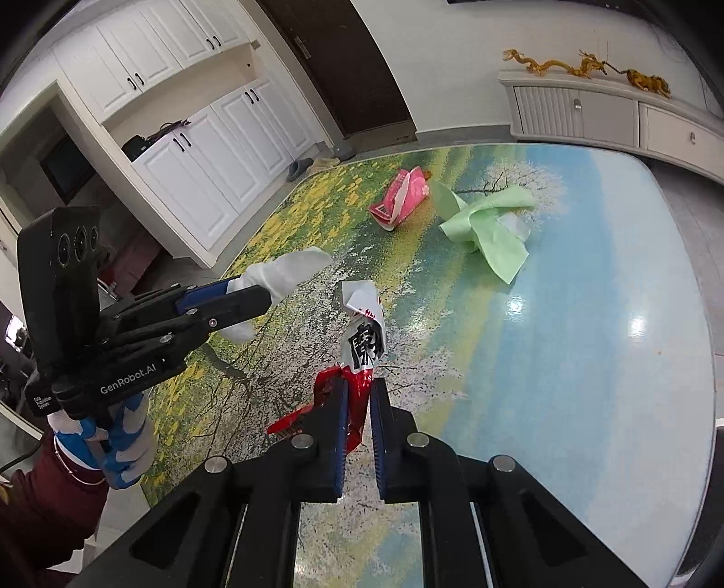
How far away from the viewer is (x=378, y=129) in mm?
2105

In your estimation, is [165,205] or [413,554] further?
[165,205]

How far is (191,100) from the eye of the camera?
59.97 inches

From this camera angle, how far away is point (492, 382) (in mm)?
149

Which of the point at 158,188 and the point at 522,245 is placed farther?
the point at 158,188

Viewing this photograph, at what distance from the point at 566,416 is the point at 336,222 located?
1.042 feet

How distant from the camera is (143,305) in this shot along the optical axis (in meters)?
0.154

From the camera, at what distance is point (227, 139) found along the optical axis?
1.650m

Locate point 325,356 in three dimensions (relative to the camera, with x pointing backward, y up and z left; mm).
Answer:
(-218, -49, 29)

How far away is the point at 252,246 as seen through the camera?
0.430 meters

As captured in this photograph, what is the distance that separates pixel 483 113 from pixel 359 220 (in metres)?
1.422

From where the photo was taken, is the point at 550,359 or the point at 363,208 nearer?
the point at 550,359

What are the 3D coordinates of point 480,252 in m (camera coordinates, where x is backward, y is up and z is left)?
(-0.217, 0.035, -0.098)

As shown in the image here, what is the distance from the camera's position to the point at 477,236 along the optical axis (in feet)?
0.615

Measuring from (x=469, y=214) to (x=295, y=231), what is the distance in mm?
260

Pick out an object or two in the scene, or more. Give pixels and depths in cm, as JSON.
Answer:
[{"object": "tissue", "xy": [294, 271], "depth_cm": 16.5}]

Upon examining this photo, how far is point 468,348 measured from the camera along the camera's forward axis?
170 mm

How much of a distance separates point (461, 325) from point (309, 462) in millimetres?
145
